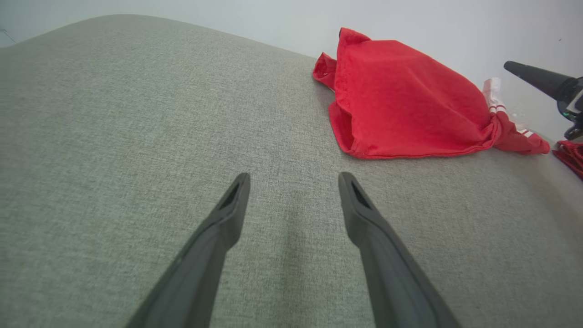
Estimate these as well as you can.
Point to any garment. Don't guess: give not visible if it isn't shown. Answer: <405, 105>
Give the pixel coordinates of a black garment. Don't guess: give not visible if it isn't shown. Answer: not visible
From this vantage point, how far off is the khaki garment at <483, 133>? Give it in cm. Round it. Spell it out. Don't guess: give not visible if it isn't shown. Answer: not visible
